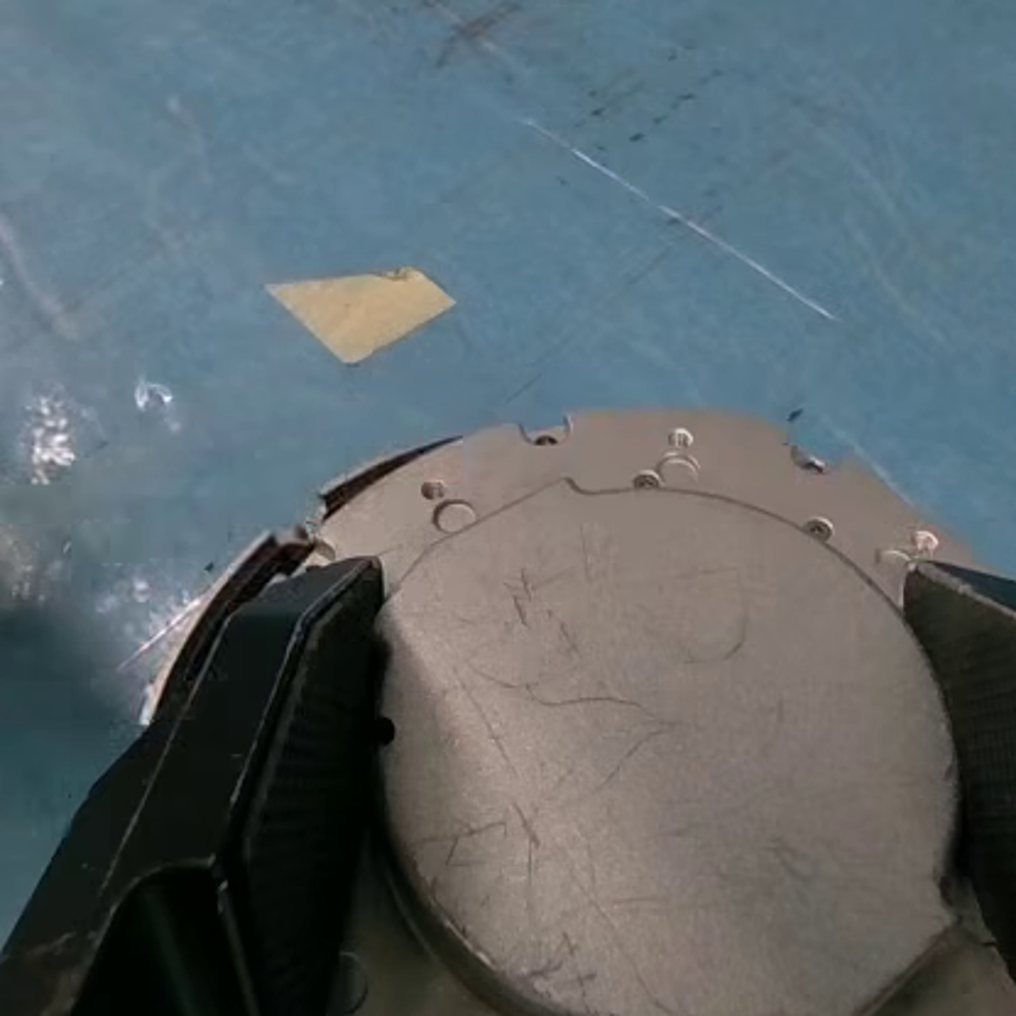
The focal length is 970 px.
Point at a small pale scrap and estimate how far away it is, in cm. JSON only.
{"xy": [358, 314], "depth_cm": 18.3}
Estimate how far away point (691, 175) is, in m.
0.193
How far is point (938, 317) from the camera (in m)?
0.171
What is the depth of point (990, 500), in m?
0.153
